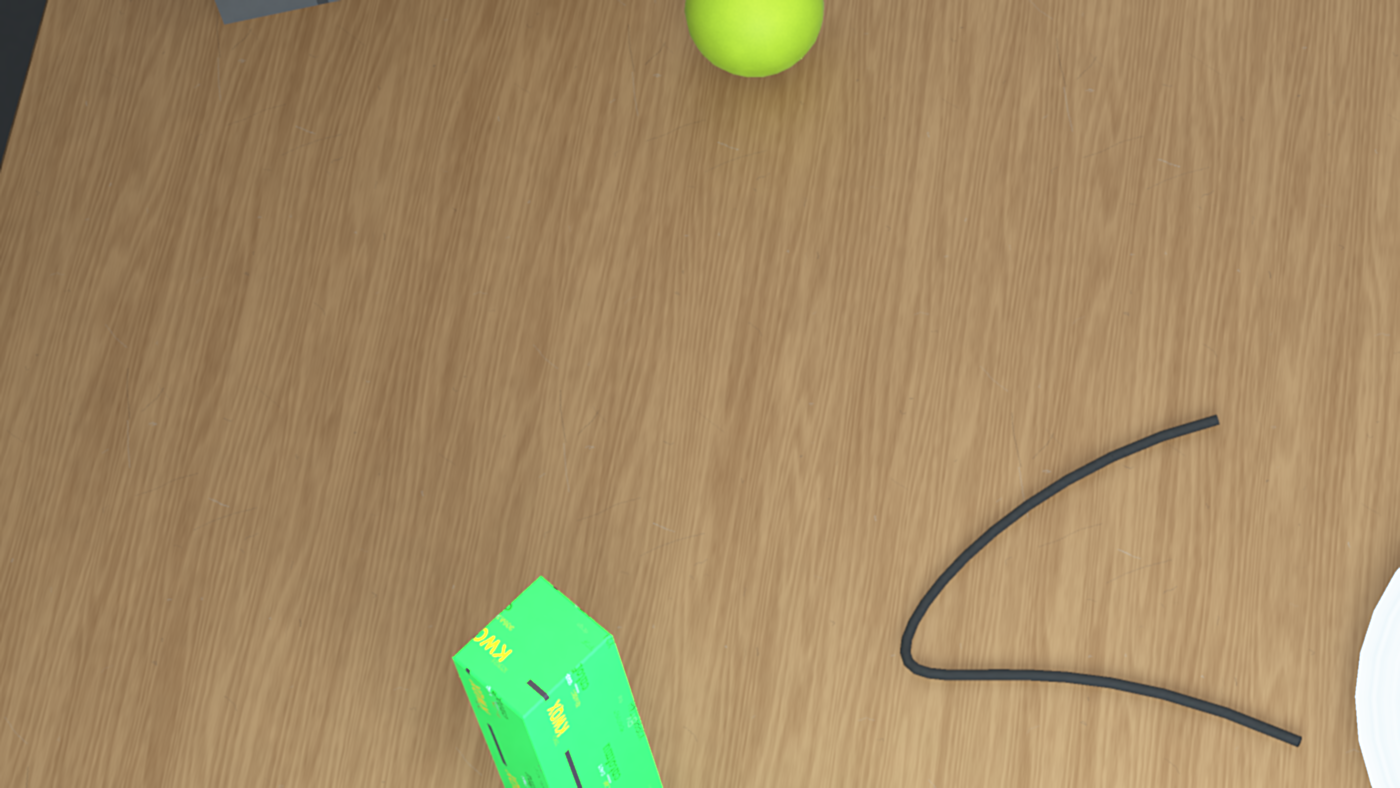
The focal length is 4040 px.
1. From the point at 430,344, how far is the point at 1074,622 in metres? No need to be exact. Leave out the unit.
0.3
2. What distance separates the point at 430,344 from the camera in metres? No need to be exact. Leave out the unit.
1.8
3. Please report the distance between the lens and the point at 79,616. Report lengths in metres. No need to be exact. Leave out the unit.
1.8
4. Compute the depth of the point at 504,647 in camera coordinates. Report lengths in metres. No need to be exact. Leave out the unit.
1.5
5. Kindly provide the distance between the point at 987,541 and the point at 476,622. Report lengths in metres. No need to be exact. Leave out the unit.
0.2
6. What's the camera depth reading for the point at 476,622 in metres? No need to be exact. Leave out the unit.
1.7
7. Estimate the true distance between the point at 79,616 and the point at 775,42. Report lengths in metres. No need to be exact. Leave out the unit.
0.4
